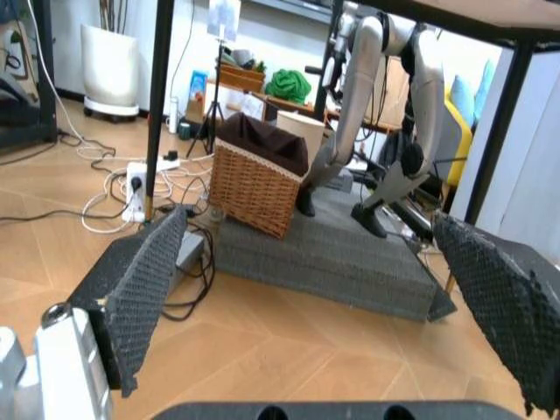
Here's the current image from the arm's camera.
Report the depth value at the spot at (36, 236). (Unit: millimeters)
902 mm

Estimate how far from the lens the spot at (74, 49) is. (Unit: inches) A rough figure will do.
97 in

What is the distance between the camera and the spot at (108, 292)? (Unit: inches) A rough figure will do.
3 in

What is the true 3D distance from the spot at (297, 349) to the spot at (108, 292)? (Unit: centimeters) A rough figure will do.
76 cm

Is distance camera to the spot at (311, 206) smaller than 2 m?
yes

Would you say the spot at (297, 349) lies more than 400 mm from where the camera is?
yes

